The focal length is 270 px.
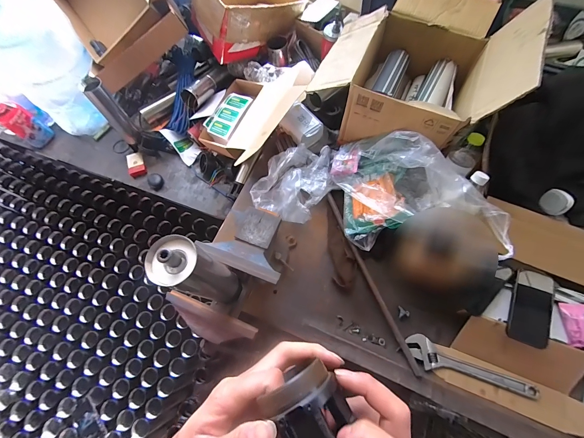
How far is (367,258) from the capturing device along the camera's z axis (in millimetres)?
727

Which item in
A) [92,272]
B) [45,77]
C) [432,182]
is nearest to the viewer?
[432,182]

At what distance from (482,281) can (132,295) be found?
1.30m

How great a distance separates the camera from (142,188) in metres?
1.03

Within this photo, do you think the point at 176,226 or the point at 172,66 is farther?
the point at 176,226

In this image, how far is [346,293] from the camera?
2.369ft

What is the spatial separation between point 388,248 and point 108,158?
42.47 inches

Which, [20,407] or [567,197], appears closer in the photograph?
[567,197]

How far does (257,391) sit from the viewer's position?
0.21m

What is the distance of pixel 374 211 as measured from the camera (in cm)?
70.2

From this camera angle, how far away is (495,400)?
0.64 meters

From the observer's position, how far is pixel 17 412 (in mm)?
1046

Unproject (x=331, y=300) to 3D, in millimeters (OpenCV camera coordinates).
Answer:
(103, 215, 721)

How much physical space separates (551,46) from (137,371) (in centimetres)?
193.6

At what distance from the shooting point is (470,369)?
659 millimetres

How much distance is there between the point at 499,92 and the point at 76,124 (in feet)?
4.60

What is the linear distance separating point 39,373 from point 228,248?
1141 mm

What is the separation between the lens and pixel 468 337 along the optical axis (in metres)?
0.65

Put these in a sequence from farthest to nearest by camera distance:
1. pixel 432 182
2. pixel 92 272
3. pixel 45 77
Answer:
pixel 92 272 → pixel 45 77 → pixel 432 182

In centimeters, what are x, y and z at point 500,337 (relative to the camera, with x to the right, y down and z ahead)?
(48.3, 27.4, 63.6)

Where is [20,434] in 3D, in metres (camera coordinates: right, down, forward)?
(-1.010, 0.801, 1.017)

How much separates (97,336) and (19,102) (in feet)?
3.28

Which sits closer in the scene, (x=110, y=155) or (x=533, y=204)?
(x=533, y=204)
